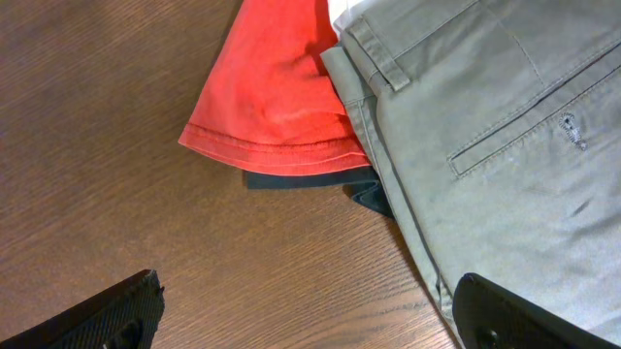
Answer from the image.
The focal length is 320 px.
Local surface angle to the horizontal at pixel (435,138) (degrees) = 8
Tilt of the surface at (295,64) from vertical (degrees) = 76
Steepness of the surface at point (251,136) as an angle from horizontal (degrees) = 9
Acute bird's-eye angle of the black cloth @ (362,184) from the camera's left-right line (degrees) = 11
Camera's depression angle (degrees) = 88
